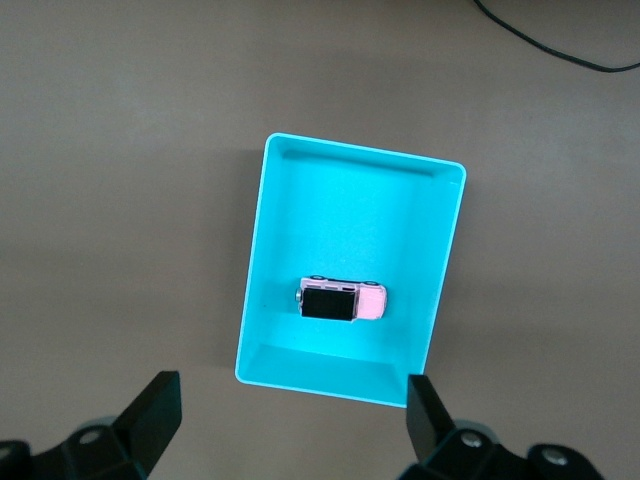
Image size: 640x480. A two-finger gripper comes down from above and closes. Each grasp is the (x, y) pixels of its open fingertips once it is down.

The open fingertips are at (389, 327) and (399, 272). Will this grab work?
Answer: No

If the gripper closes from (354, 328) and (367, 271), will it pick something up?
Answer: Yes

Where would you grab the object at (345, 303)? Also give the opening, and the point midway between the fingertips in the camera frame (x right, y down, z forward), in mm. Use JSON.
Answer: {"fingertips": [[333, 324], [341, 271]], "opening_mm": 81, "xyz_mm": [22, 82, 562]}

